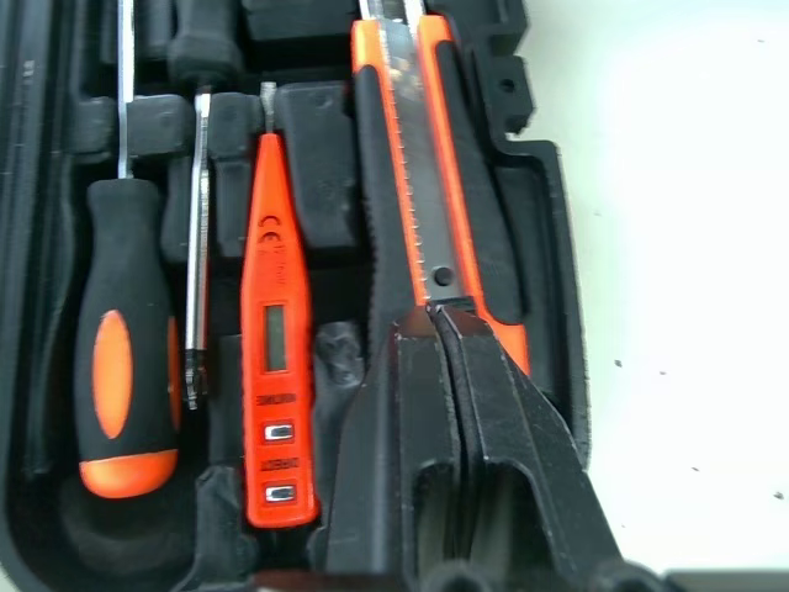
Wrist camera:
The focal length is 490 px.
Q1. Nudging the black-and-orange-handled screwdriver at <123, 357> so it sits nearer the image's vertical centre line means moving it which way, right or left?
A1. right

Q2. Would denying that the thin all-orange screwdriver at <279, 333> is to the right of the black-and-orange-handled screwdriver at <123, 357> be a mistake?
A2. yes

